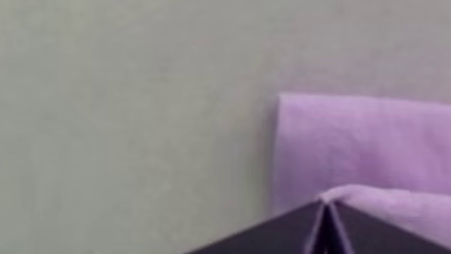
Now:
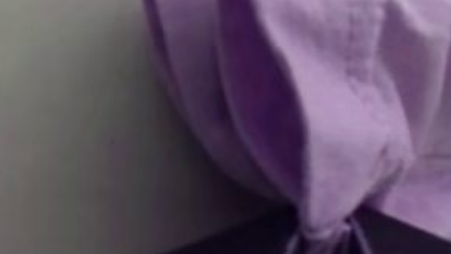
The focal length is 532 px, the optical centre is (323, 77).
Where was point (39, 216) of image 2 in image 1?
out of view
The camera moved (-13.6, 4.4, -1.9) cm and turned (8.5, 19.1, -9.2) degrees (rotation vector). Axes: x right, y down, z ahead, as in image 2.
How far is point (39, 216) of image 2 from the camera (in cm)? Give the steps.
Match in image 1: out of view, so can't triangulate
Depth by eye ≈ 10.8 cm
